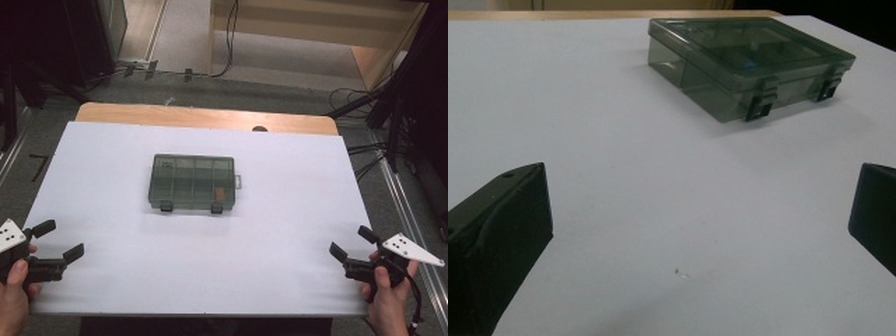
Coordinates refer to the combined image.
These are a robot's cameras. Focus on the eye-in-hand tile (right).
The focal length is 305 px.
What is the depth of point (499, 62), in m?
0.282
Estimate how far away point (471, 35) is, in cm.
31.1
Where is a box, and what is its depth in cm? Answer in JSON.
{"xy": [749, 66], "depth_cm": 26.2}
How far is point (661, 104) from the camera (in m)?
0.279
